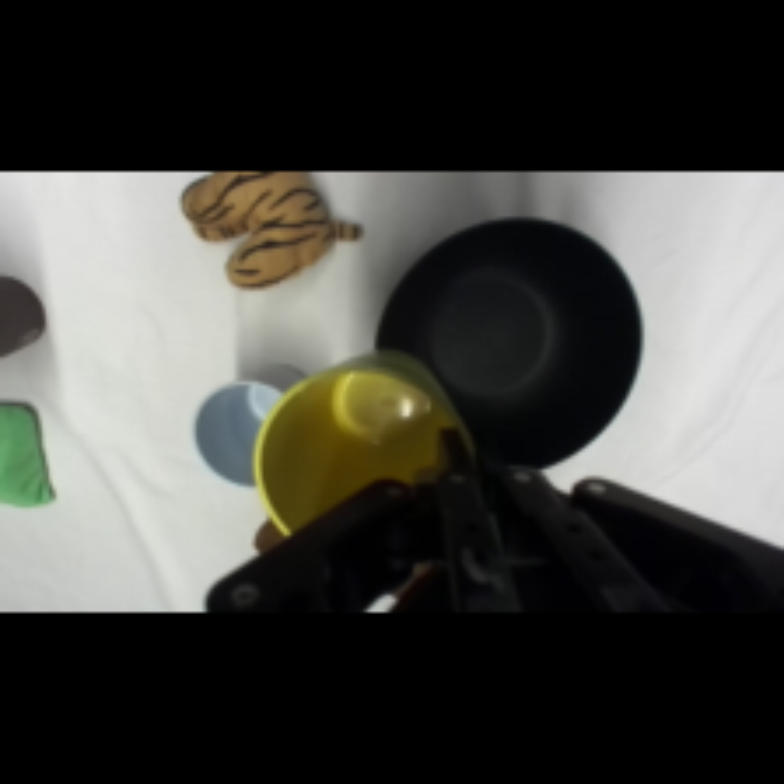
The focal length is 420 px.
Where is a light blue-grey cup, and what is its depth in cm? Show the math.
Location: (239, 428)
Endpoints: (218, 474), (245, 384)
Span in pixels = sqrt((245 - 218)**2 + (474 - 384)**2) = 94 px
Physical span ~ 7.2 cm
Depth = focal length * physical span / span in pixels = 420 * 7.2 / 94 = 32.2 cm
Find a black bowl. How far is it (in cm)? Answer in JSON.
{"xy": [512, 337], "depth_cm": 33.5}
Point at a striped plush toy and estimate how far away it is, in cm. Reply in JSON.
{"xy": [264, 222], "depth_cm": 25.7}
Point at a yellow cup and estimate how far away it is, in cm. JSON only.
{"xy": [348, 442], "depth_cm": 21.2}
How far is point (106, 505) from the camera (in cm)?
39.4
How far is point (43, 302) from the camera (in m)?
0.336
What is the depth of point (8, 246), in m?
0.323
